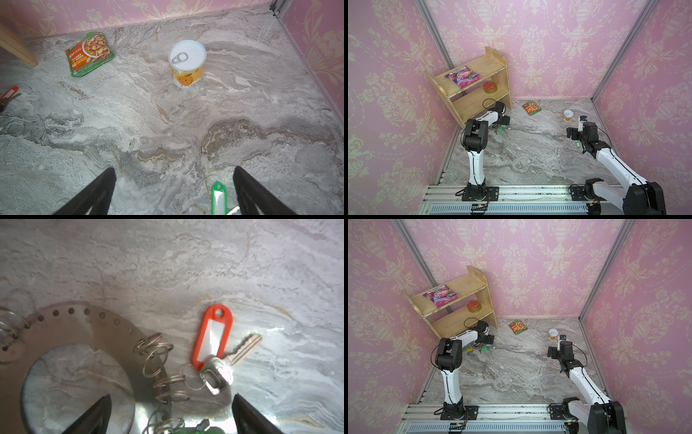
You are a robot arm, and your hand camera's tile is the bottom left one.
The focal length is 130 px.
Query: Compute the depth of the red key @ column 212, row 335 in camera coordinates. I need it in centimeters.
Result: about 9.9 centimeters
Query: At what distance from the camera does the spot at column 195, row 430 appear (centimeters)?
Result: about 10.1 centimeters
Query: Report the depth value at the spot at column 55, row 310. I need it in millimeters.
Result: about 98 millimeters
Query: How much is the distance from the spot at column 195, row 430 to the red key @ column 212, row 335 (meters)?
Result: about 0.070 meters
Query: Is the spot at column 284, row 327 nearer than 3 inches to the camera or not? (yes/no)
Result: no
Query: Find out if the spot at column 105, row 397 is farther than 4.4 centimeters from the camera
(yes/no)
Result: yes
